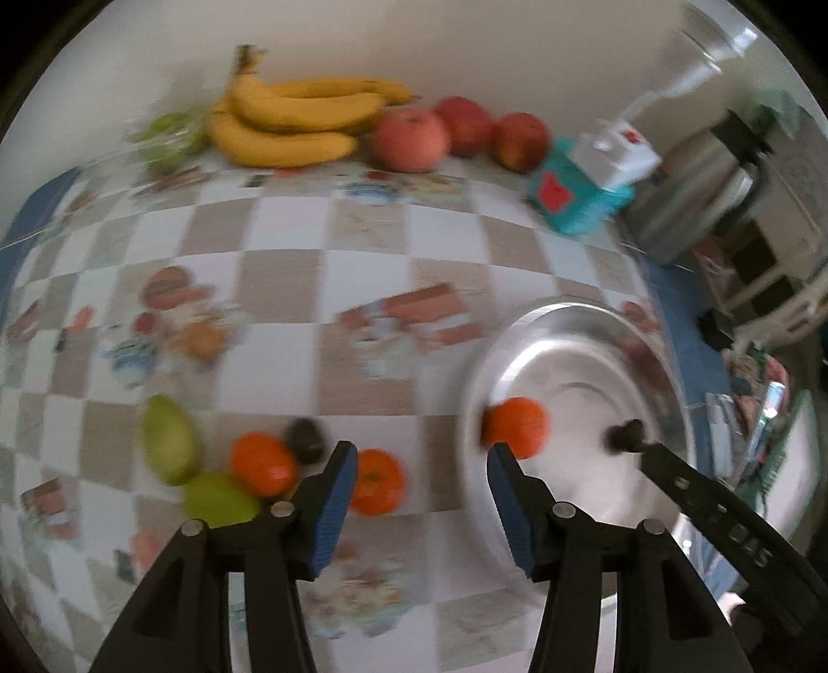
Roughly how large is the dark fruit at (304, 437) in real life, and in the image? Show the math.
Actual size ≈ 2.6 cm
Opposite edges: (292, 420), (320, 460)
Size in pixels = √((320 − 292)² + (460 − 420)²) = 49 px
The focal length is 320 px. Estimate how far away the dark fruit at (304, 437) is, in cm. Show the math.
Distance from the camera = focal length × actual size / size in pixels = 320 × 2.6 / 49 = 17.0 cm
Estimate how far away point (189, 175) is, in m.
0.22
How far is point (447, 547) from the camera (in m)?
0.17
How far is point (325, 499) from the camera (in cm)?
8.3
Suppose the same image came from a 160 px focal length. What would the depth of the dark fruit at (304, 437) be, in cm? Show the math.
Distance from the camera = focal length × actual size / size in pixels = 160 × 2.6 / 49 = 8.5 cm
